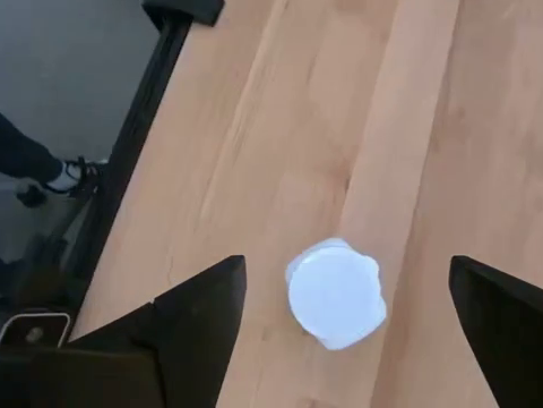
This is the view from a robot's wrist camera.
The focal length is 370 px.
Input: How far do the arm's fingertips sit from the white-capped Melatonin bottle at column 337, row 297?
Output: about 48 millimetres
